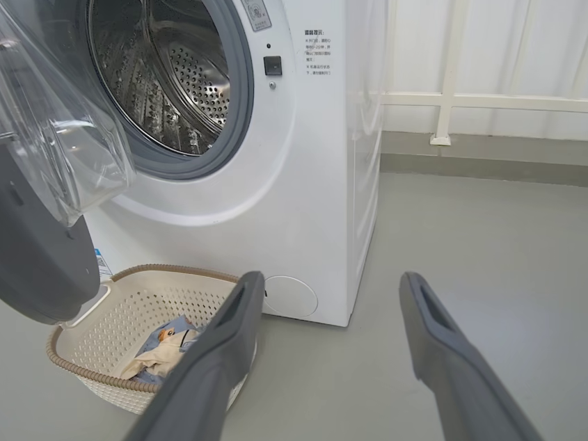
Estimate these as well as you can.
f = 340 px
Query: Estimate the camera's range to point (x=338, y=327). Use metres.
Result: 0.624 meters
Query: Looking at this photo, what's the depth of point (x=447, y=34) in metres?
Result: 1.026 meters
Query: So how far away from us is point (x=261, y=9) in this picture in metres?
Result: 0.378 meters
Query: Can you tell how far point (x=332, y=69) is from the camera in metres?
Result: 0.372 meters
